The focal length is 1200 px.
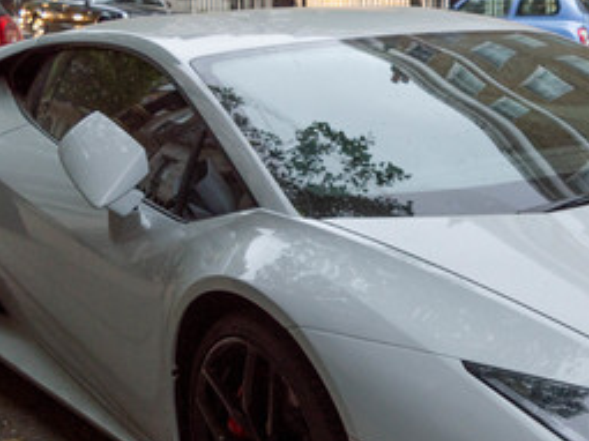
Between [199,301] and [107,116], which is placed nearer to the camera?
[199,301]

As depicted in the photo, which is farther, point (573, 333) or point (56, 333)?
point (56, 333)

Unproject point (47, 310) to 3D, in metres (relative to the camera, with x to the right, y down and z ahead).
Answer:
(-0.74, 0.28, 3.74)

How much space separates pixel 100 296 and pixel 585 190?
4.41 ft

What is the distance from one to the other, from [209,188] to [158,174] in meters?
0.27

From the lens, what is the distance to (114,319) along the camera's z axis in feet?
10.8

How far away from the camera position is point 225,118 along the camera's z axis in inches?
122

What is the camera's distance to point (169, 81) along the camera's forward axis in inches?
134

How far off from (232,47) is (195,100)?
297mm

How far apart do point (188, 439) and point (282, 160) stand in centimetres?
73

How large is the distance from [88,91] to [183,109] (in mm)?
688

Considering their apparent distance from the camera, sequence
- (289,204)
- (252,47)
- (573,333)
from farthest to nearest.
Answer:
(252,47), (289,204), (573,333)

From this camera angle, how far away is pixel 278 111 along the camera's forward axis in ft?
10.2

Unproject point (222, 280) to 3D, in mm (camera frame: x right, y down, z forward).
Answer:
(-160, 137, 2765)

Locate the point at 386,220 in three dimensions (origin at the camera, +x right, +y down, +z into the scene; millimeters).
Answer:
(208, 0, 2714)

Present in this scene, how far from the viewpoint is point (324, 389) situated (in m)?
2.48

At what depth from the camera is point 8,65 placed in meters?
4.43

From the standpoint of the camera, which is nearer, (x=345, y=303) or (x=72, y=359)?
(x=345, y=303)

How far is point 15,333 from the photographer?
4.08 metres

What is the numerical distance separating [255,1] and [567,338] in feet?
103

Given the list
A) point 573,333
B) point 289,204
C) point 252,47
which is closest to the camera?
point 573,333

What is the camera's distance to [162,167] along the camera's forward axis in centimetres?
328

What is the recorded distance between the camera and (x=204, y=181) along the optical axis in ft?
10.1
